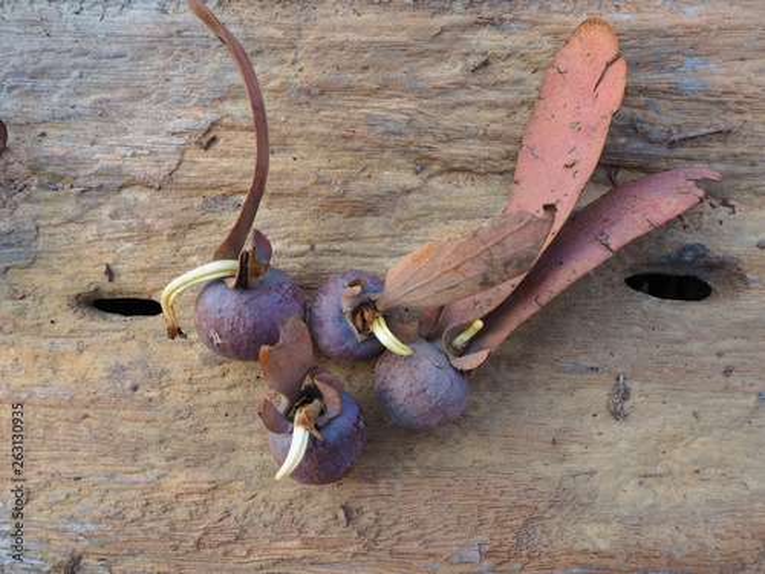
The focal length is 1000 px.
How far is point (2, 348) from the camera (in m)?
0.264
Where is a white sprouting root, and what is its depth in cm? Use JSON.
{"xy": [300, 438], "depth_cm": 22.8}
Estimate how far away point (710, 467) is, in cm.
25.7
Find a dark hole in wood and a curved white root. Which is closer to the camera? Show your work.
Dark hole in wood: pixel (670, 287), depth ≈ 29.0 cm
Curved white root: pixel (190, 280), depth ≈ 23.6 cm
Comparison: 23.6 < 29.0
Answer: curved white root
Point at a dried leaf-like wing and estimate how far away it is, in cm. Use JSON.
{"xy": [559, 144], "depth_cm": 25.2}
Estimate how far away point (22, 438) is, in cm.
26.1
